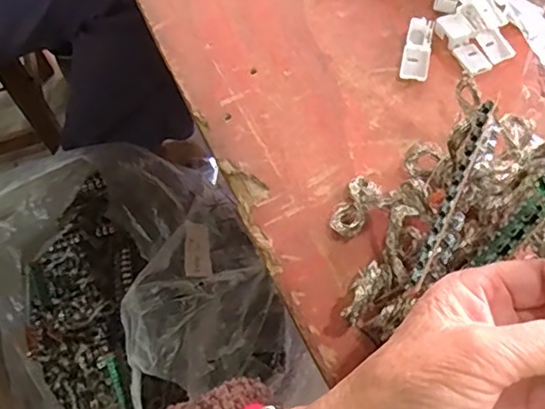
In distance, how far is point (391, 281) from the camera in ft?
1.037

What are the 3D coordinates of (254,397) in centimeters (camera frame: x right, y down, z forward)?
(-0.8, 8.8, 26.7)

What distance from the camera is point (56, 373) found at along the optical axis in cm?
74.1

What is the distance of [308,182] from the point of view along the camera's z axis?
1.208ft

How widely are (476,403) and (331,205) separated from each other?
173 mm

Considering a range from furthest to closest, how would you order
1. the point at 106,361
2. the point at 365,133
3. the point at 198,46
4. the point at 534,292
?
the point at 106,361, the point at 198,46, the point at 365,133, the point at 534,292

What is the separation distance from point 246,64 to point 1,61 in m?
0.513

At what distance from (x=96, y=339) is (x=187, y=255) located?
0.618 feet

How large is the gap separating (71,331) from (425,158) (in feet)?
1.877

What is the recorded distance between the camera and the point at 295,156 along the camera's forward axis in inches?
15.02

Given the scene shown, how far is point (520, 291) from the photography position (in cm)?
24.5

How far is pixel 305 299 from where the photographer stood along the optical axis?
0.327 meters

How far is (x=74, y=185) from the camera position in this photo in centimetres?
77.0

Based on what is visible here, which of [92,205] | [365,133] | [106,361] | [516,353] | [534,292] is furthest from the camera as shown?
[92,205]

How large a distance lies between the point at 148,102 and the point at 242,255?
1.034ft

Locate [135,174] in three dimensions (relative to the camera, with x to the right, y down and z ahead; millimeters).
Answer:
(-187, -43, 786)

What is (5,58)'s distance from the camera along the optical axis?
789mm

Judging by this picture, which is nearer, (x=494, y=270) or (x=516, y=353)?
(x=516, y=353)

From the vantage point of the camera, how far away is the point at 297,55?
0.429m

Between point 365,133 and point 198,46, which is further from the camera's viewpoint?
point 198,46

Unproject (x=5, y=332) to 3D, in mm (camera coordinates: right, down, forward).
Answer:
(-307, 147, 683)

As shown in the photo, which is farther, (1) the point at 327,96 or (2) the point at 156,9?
(2) the point at 156,9

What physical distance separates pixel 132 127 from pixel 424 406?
2.543 ft
